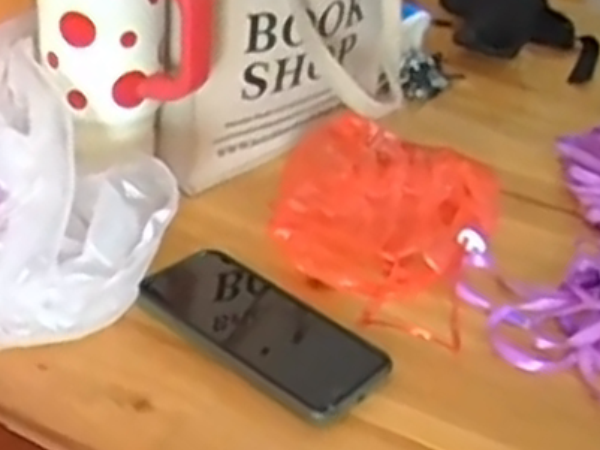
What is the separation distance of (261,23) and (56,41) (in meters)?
0.156

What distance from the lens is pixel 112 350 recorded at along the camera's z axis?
63.4cm

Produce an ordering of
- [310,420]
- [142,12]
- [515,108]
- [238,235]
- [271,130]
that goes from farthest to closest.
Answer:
[515,108], [271,130], [238,235], [142,12], [310,420]

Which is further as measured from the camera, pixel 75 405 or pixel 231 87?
pixel 231 87

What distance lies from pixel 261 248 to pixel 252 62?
14.9 cm

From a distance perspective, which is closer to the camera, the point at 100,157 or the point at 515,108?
the point at 100,157

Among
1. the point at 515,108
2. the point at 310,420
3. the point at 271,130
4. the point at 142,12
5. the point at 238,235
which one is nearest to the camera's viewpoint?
the point at 310,420

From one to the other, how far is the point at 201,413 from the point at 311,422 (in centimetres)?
6.6

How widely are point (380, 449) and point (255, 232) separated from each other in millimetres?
216

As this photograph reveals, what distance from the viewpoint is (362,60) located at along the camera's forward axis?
2.769ft

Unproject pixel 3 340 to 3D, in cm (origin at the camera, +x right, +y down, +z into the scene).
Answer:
(-18.0, 7.0, 61.4)

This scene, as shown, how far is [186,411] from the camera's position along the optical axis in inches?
23.16

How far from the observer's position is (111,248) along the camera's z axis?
0.626 m

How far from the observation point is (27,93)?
2.182ft

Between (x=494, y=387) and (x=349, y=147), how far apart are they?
0.247 metres

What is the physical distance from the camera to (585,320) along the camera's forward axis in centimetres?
66.0

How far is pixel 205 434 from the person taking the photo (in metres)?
0.578

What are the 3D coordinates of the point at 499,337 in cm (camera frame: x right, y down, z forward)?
(13.2, 7.4, 65.8)

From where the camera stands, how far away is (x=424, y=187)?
30.34 inches

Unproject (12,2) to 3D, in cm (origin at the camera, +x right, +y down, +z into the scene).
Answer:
(-20.2, -15.7, 70.5)

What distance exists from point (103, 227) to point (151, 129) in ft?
0.429

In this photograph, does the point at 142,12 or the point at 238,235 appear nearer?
the point at 142,12

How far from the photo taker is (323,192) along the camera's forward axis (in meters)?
0.754
